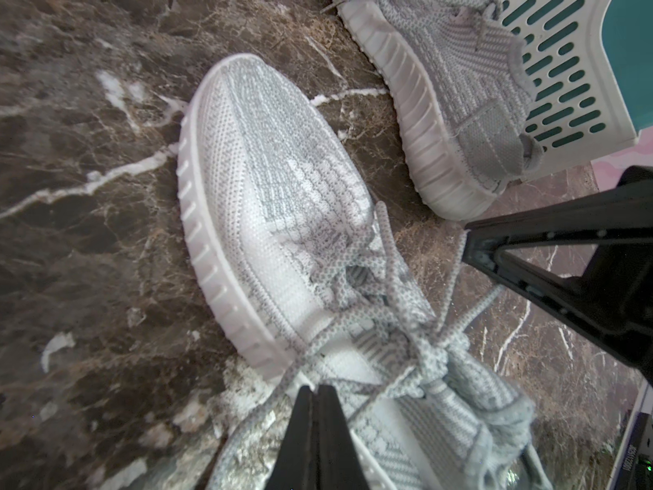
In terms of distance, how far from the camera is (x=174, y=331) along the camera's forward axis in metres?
0.114

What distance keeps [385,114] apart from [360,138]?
0.037 meters

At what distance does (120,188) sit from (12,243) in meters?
0.038

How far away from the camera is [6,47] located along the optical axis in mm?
99

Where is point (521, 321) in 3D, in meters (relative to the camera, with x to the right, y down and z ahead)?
(0.185, 0.068, 0.268)

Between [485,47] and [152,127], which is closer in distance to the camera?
[152,127]

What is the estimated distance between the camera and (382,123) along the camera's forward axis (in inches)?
8.16

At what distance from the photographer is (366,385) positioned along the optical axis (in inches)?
4.36

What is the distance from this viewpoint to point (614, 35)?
0.753ft

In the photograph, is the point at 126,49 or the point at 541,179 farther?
the point at 541,179

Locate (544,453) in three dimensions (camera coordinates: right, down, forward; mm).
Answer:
(194, 173, 252)

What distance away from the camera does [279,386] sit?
0.110 metres

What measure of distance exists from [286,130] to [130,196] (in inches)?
2.86

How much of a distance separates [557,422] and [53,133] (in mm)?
421

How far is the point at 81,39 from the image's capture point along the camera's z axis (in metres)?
0.113

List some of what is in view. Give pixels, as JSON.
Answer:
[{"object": "lace strand", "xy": [328, 332]}]

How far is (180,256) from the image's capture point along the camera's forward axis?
0.395 feet

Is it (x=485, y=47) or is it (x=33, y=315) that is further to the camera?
(x=485, y=47)
